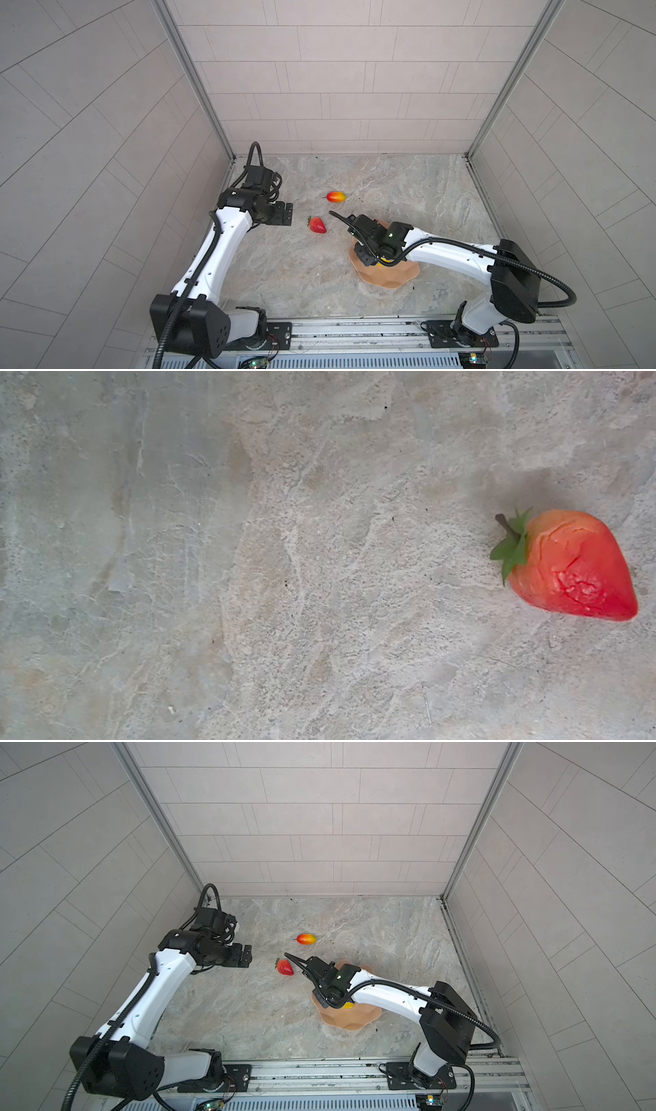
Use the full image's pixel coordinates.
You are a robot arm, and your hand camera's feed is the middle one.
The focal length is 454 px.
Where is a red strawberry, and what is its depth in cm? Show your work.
Pixel: (572, 563)
Edges: (568, 615), (583, 512)
Size in pixels = sqrt((583 - 568)^2 + (615 - 512)^2) = 104 px
Actual size ≈ 5.1 cm
Distance = focal length * actual size / size in pixels = 454 * 5.1 / 104 = 22.3 cm
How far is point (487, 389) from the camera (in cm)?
26.7
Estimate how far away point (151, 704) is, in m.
0.266
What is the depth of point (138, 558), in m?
0.262
